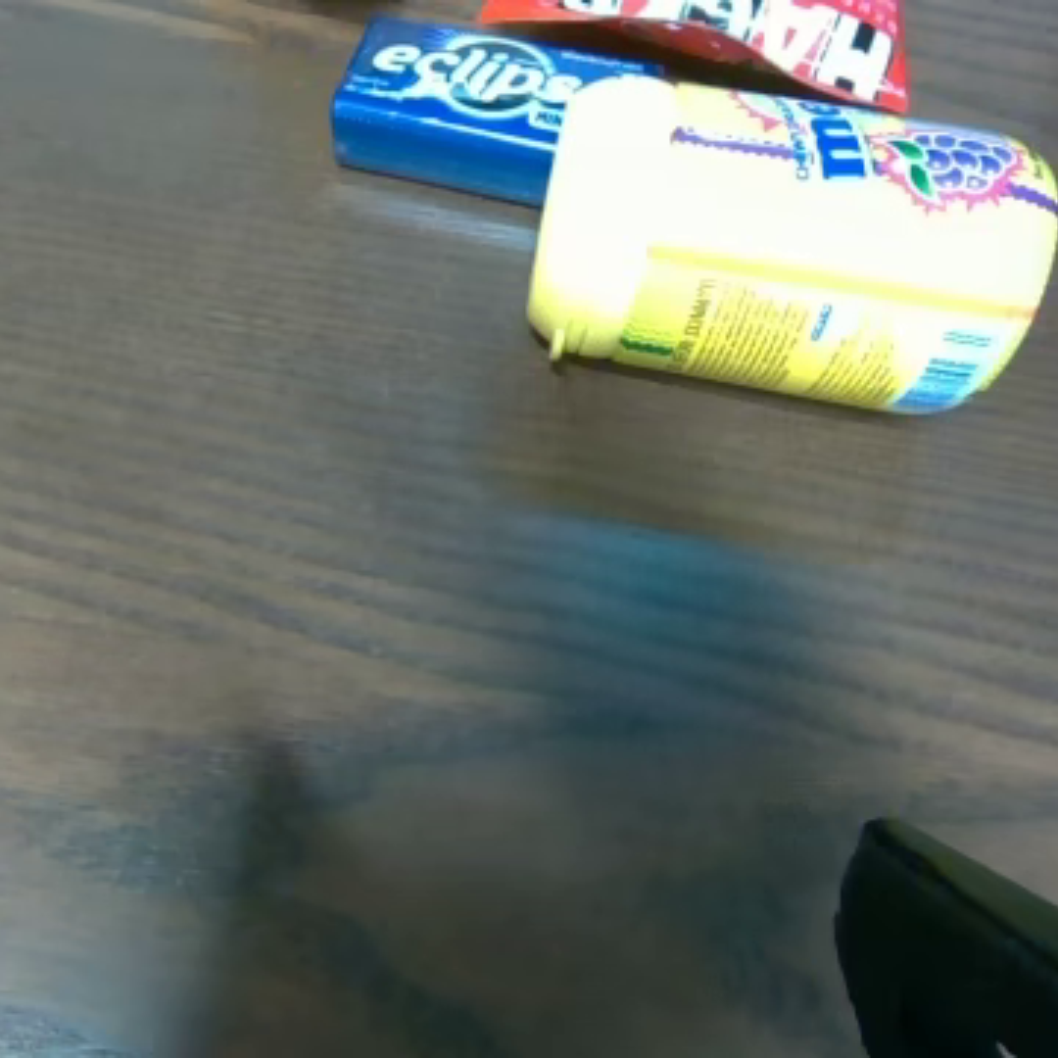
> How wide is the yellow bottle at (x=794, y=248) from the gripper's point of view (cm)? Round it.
I'd put it at 5 cm.
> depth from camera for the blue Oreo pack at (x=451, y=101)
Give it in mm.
About 230 mm from the camera.
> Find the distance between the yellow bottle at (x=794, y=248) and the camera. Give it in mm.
About 174 mm from the camera.
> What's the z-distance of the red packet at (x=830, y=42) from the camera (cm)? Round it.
25 cm or so.
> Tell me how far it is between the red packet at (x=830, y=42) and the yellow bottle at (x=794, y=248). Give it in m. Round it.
~0.11 m
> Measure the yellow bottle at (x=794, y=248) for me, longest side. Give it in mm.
Approximately 92 mm.
